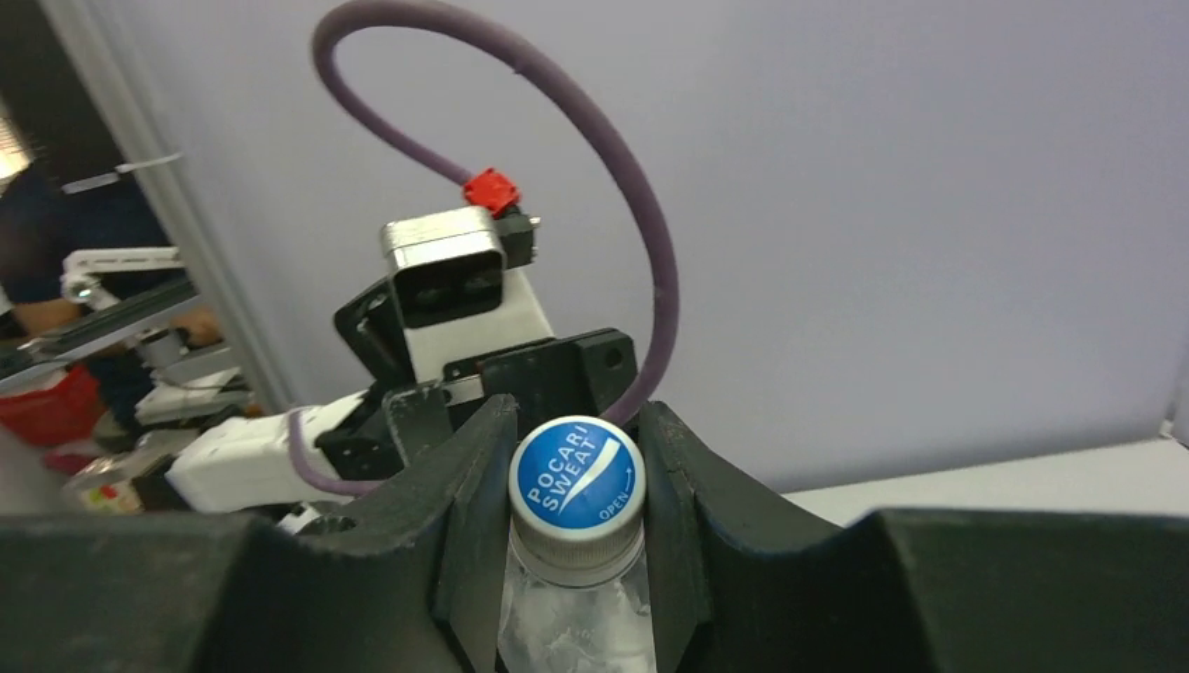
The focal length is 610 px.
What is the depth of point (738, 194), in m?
0.59
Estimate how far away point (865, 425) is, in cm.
72.8
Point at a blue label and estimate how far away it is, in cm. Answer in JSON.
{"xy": [575, 476], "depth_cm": 12.3}
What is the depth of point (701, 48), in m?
0.53
